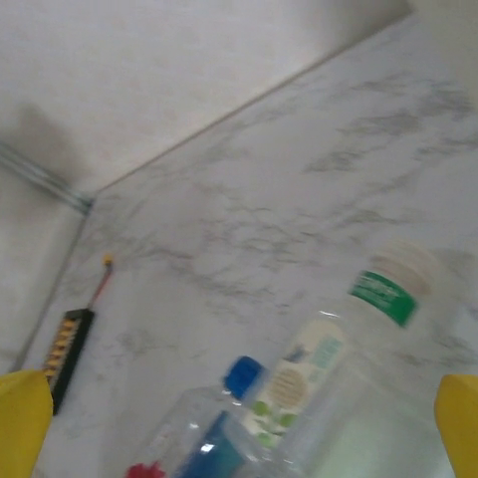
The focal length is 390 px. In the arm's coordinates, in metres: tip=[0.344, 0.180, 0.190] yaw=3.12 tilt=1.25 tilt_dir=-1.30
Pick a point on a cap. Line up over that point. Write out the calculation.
Cap: pixel (246, 368)
Where the gripper would land: below the picture
Error right in the picture ≈ -0.112 m
Error up in the picture ≈ 0.080 m
Picture right, in the arm's axes = (cos(yaw), sin(yaw)) = (cos(3.12), sin(3.12)) = (-1.000, 0.022)
Picture up, in the arm's axes = (-sin(yaw), cos(yaw)) = (-0.022, -1.000)
Move = error right · picture right + error up · picture up = -0.112 · (-1.000, 0.022) + 0.080 · (-0.022, -1.000) = (0.110, -0.082) m
Goal = tip + move = (0.344, 0.180) + (0.110, -0.082) = (0.454, 0.098) m
Distance to move = √(0.110² + (-0.082)²) = 0.137 m
Lined up to begin with (within 0.02 m)? 0.137 ≥ 0.02, so no
